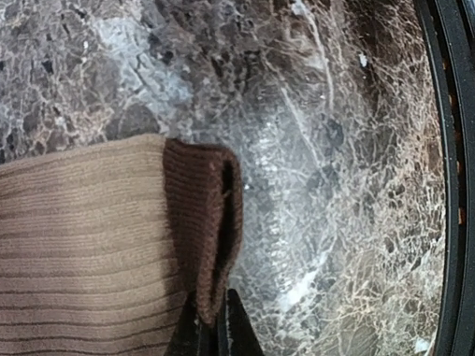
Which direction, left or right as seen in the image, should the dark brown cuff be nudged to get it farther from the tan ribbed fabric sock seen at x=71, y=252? right
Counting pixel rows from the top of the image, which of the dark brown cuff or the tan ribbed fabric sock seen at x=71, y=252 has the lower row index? the dark brown cuff
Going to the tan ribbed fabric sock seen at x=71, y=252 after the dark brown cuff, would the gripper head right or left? left
